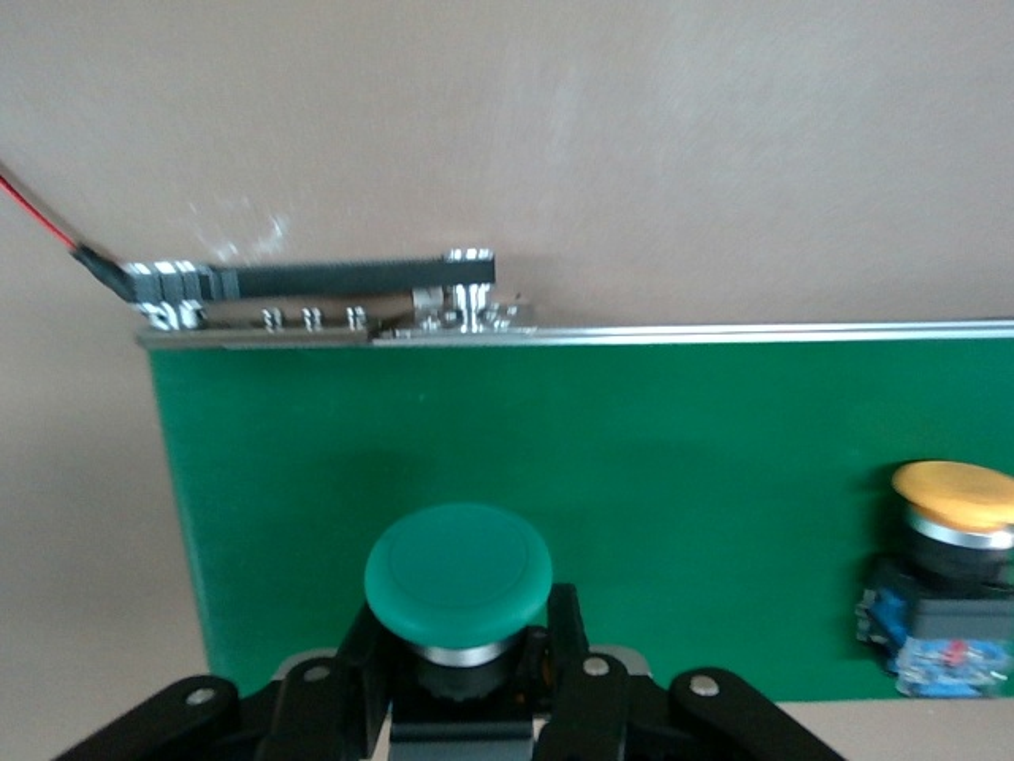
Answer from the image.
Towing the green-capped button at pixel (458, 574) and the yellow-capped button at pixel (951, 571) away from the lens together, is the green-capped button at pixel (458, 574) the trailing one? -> yes
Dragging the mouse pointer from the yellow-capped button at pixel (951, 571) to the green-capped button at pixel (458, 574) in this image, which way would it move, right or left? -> left
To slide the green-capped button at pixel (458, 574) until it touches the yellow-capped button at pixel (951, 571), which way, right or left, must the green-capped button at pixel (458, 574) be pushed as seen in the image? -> right
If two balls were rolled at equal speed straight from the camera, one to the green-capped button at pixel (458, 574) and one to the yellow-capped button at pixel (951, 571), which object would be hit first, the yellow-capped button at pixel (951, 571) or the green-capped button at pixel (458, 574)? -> the green-capped button
